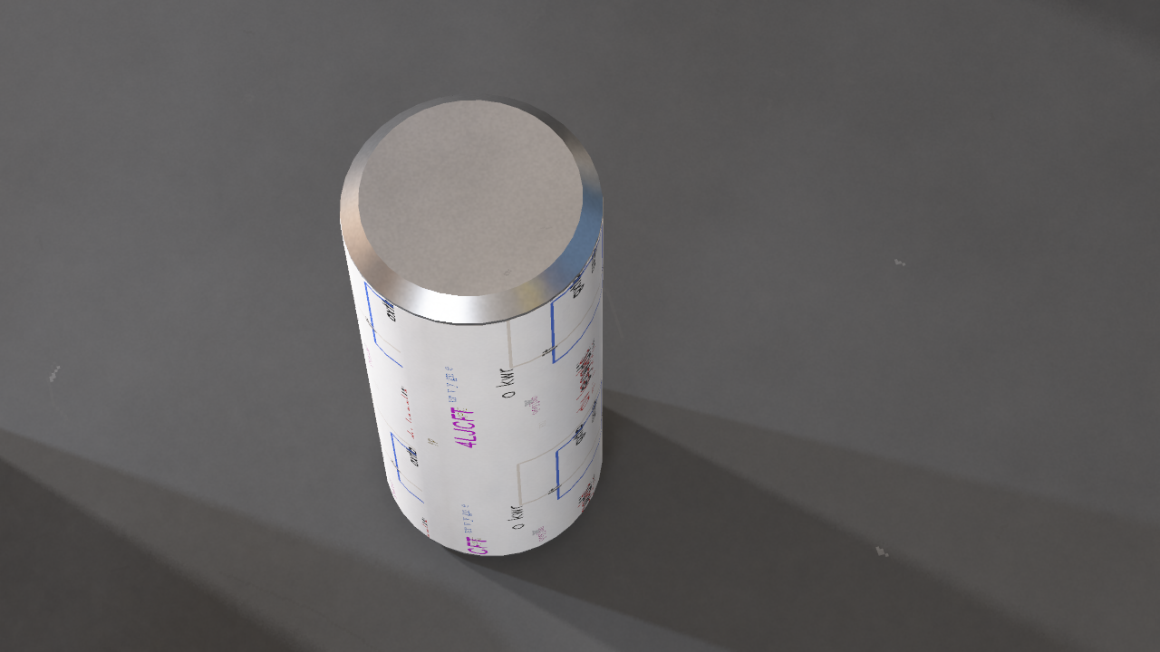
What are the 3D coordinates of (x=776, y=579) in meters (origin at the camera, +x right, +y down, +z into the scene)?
(0.047, 0.061, 0.626)

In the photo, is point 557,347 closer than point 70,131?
Yes

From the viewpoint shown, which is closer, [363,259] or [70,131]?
[363,259]

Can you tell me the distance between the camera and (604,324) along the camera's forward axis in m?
0.656

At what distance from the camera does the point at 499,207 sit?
0.518m

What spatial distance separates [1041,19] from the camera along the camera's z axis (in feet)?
2.284

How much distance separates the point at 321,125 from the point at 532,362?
6.73 inches

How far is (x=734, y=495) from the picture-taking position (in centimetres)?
63.5

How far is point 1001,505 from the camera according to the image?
0.634 metres

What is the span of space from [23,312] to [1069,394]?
264 mm

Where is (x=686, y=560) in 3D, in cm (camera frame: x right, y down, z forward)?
(2.6, 5.7, 62.8)

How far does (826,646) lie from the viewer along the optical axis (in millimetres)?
618

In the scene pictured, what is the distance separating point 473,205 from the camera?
51.9 cm

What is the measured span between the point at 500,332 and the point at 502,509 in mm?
91

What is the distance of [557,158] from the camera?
52.3cm

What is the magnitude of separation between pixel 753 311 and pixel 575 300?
0.141 meters

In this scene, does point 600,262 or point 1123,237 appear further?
point 1123,237
